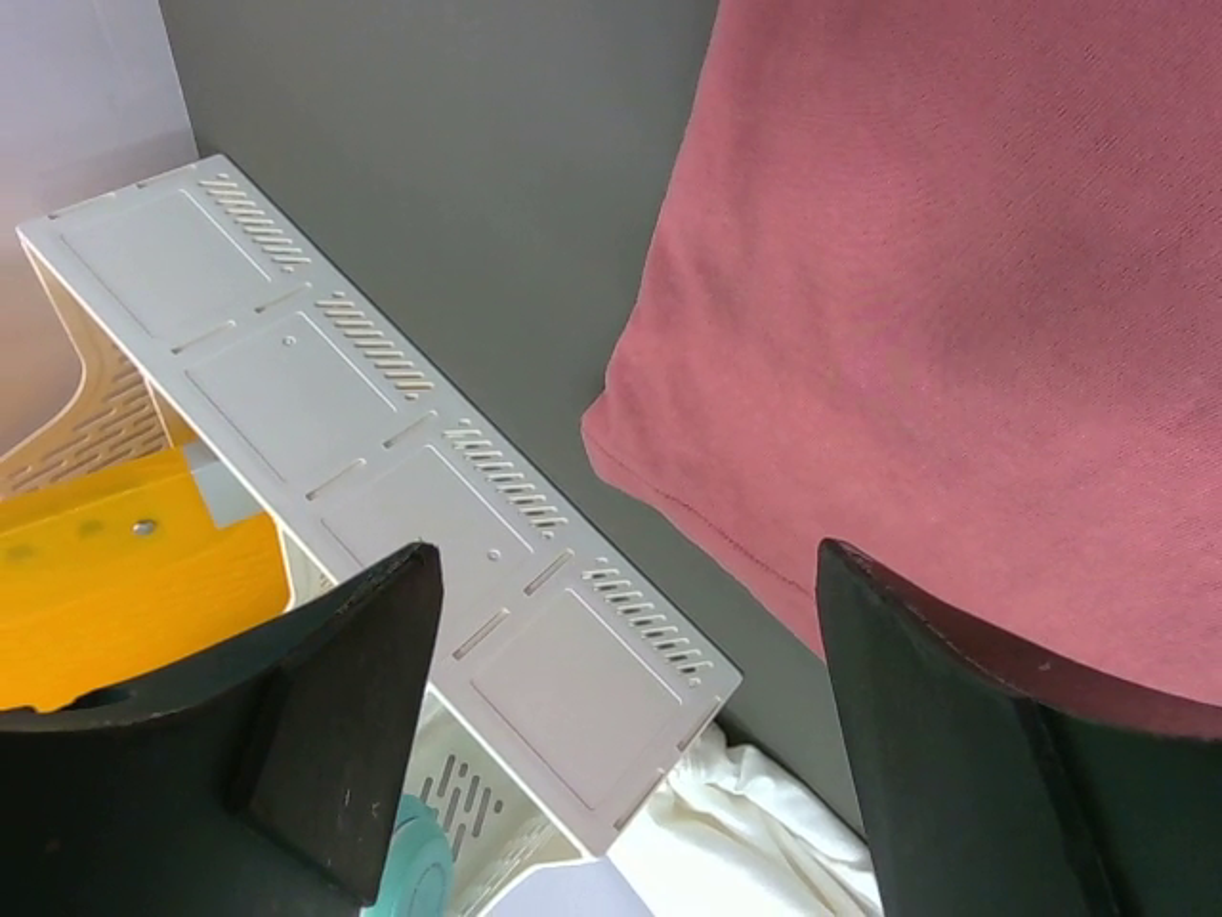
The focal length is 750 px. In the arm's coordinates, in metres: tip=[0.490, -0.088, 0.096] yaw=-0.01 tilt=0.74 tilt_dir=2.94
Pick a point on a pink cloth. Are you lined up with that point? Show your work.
Pink cloth: at (923, 339)
Spot straight below the gripper: (818, 392)
Gap right in the picture ≈ 0.021 m
Gap up in the picture ≈ 0.025 m
Picture right, in the arm's axes = (cos(yaw), sin(yaw)) = (cos(-0.01), sin(-0.01)) = (1.000, -0.010)
Picture up, in the arm's axes = (-sin(yaw), cos(yaw)) = (0.010, 1.000)
Move = gap right × picture right + gap up × picture up = 0.021 × (1.000, -0.010) + 0.025 × (0.010, 1.000) = (0.021, 0.025) m
Target = tip + move = (0.490, -0.088) + (0.021, 0.025) = (0.511, -0.063) m
Length of the move = √(0.021² + 0.025²) = 0.033 m
Lined up (within 0.02 m)? 0.033 ≥ 0.02, so no
